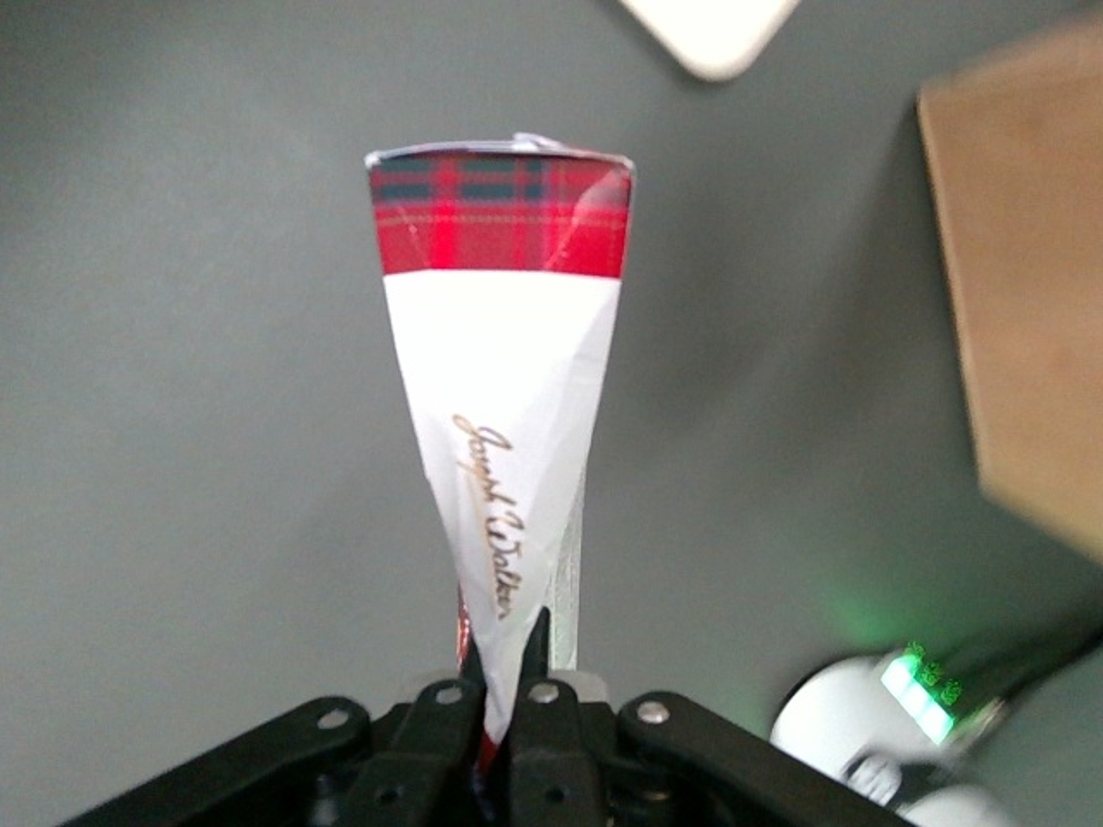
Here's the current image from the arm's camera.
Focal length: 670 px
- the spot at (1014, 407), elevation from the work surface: 0.07 m
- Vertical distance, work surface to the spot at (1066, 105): 0.13 m
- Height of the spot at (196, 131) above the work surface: 0.00 m
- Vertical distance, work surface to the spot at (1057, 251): 0.12 m
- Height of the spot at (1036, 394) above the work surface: 0.09 m
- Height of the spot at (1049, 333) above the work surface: 0.11 m
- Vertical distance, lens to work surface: 0.48 m
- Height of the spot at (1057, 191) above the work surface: 0.12 m
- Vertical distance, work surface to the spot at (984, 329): 0.04 m
